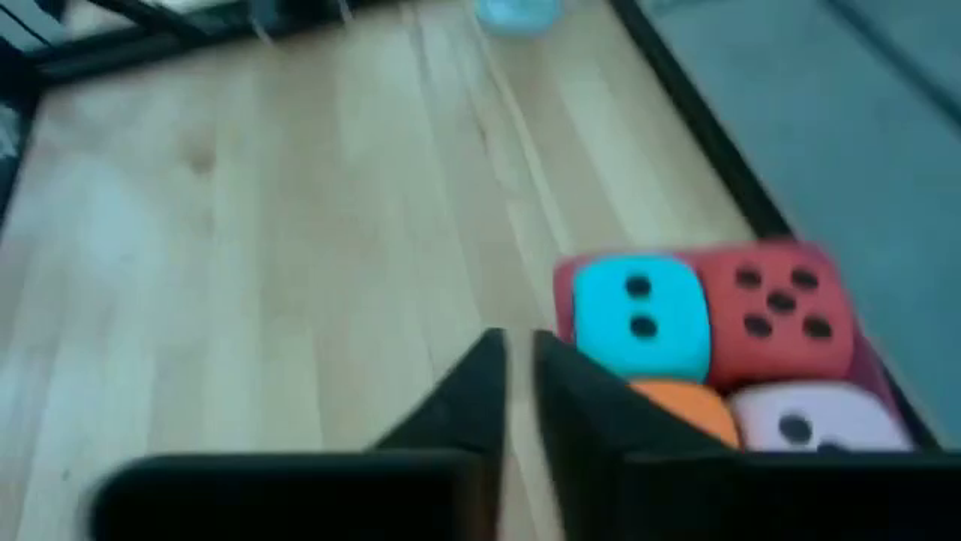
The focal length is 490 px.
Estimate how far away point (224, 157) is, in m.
0.53
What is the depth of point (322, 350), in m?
0.40
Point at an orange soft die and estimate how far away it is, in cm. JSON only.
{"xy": [698, 406], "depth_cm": 26.4}
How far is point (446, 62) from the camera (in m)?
0.55
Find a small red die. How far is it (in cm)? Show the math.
Location: (778, 305)
Endpoints: (711, 320), (850, 307)
Size in pixels = sqrt((850 - 711)^2 + (320 - 307)^2) = 140 px
Actual size ≈ 7.9 cm
Distance = focal length * actual size / size in pixels = 490 * 7.9 / 140 = 27.6 cm
